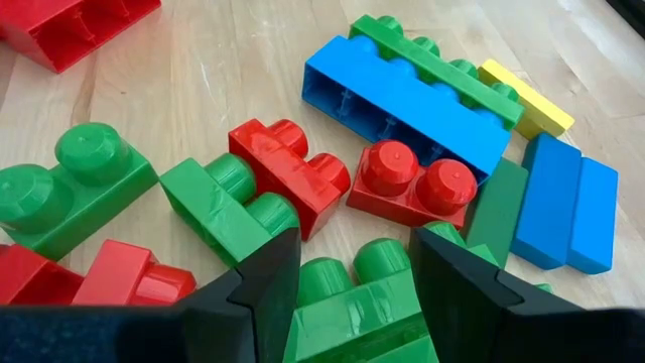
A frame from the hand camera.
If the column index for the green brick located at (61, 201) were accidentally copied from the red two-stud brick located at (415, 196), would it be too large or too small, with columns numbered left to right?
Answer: Too large.
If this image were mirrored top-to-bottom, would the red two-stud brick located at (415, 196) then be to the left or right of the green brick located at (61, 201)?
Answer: Right.
